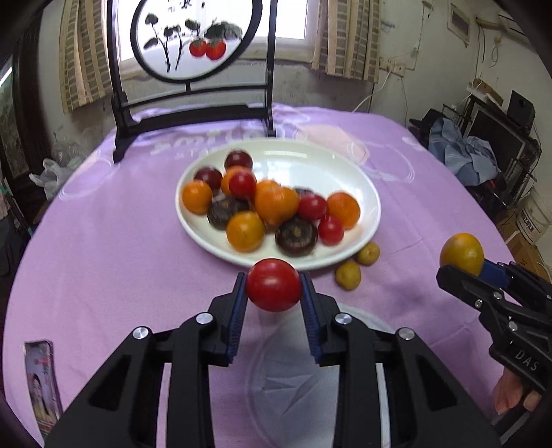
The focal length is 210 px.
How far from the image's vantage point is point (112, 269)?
0.189m

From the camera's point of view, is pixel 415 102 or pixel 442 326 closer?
pixel 442 326

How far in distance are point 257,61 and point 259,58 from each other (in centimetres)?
1.7

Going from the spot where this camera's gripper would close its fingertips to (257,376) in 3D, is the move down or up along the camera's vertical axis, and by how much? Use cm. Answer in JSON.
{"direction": "down", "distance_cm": 8.7}

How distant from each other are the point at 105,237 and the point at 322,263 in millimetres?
265

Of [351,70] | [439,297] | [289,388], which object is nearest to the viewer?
[289,388]

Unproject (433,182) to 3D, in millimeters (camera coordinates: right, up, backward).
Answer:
(330, 91, -336)

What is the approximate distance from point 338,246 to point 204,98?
39.97 inches

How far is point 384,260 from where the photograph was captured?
22.3 centimetres

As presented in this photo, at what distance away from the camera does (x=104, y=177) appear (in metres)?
0.304

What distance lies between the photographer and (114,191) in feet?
0.905

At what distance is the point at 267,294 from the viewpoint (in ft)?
0.332

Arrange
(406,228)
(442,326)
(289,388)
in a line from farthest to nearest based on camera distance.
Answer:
(406,228) → (442,326) → (289,388)

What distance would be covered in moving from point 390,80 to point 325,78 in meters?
0.403

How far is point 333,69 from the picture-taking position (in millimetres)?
661

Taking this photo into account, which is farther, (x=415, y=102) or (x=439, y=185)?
(x=415, y=102)

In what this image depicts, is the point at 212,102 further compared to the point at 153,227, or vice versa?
the point at 212,102

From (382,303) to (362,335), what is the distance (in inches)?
5.80

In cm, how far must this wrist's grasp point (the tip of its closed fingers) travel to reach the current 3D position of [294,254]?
7.2

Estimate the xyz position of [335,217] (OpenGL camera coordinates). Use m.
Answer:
(0.068, 0.010, -0.220)

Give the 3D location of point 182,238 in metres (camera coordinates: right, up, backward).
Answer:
(-0.103, -0.013, -0.228)

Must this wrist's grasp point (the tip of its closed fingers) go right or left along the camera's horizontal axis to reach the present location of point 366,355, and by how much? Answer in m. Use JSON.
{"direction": "right", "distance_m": 0.032}

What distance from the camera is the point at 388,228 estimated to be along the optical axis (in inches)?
10.09

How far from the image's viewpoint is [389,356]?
0.203 feet

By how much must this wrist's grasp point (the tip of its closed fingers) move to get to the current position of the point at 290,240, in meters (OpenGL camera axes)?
(0.017, 0.022, -0.070)

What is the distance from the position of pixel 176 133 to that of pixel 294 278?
44.2 centimetres

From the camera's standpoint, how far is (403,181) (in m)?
0.327
